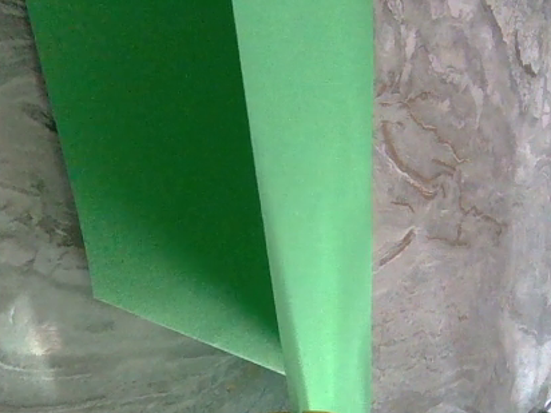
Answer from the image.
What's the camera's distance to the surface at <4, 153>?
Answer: 0.089 m
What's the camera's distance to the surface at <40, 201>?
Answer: 0.095 m
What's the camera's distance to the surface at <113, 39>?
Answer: 0.077 m
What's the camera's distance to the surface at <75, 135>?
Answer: 0.088 m
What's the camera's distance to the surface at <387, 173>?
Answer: 0.177 m
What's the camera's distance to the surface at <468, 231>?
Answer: 0.240 m
